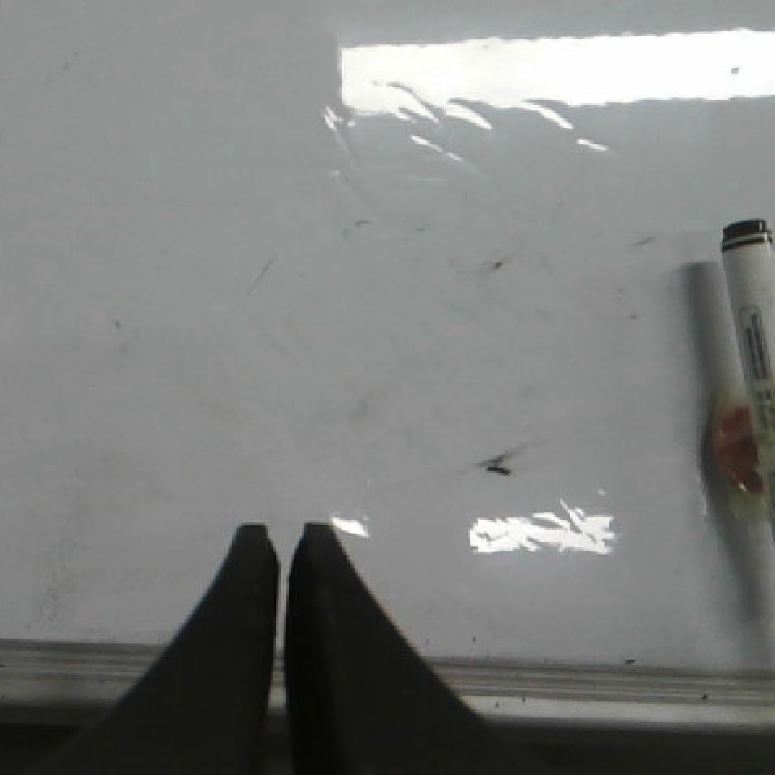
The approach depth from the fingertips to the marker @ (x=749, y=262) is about 0.155 m.
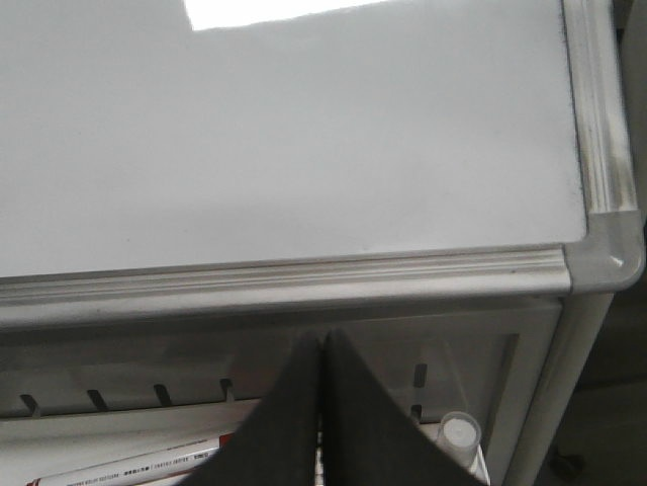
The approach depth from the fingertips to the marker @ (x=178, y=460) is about 0.136 m.
